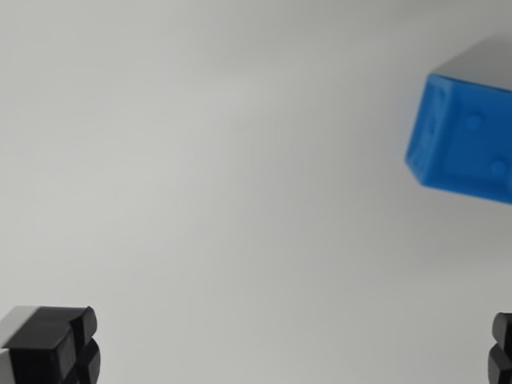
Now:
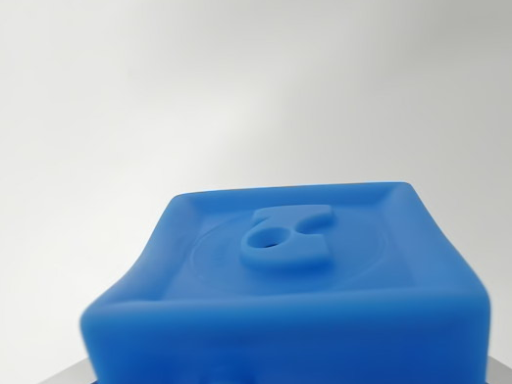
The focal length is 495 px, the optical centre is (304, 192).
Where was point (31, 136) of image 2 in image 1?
[170, 90]
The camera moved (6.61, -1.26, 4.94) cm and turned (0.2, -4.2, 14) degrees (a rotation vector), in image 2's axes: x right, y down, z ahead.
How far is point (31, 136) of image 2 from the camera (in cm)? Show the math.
In image 1: (170, 90)
Lens distortion: small
Corrected for the turn = (170, 90) rotated by (-0.2, 4.2, -14) degrees = (188, 124)
Shift in x = 188 - 31 = 157 px
Pixels from centre = 188 - 304 = -116 px
Depth = (focal length * move right - pixels from centre * move ahead) / shift = (495 * 6.61 - (-116) * 4.94) / 157 = (3271.95 - (-573.04)) / 157 = 3844.99 / 157 = 24.5 cm
